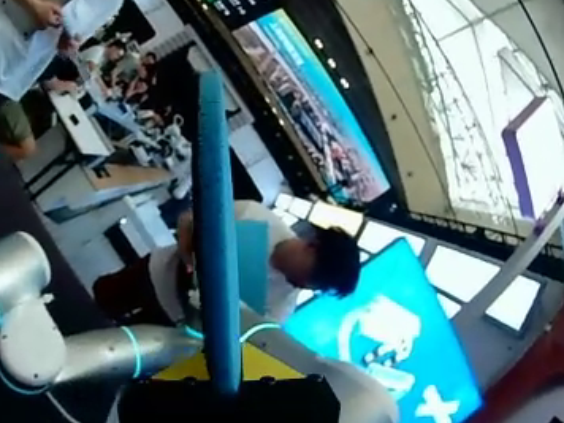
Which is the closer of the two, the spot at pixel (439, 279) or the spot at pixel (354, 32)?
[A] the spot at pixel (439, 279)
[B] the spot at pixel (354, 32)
[A]
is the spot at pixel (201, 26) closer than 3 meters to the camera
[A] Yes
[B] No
[B]
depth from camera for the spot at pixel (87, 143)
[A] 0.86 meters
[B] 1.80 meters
[B]
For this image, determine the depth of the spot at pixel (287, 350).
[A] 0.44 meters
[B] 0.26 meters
[A]
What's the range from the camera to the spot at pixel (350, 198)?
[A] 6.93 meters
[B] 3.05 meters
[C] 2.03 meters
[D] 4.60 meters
[A]
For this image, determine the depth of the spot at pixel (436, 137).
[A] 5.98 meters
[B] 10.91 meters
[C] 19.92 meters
[A]
